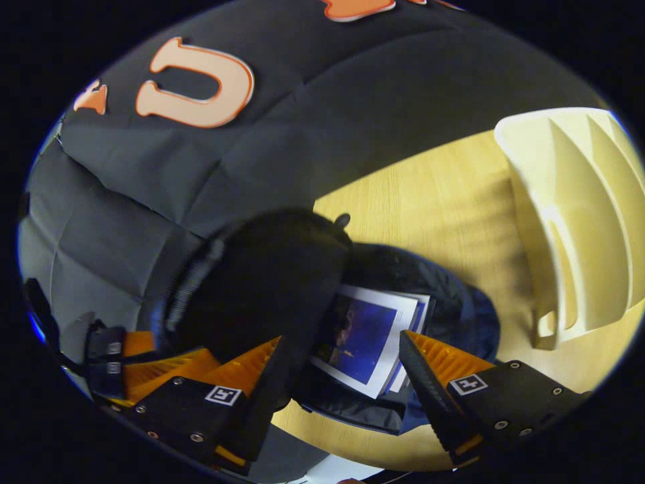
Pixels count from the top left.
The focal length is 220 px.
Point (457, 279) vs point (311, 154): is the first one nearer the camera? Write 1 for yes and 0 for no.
1
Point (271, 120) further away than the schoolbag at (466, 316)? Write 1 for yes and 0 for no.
1
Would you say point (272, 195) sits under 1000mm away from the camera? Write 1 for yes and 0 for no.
1
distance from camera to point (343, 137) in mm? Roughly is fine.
424
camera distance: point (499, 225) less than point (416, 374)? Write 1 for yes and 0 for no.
0
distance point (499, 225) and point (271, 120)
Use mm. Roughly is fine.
488
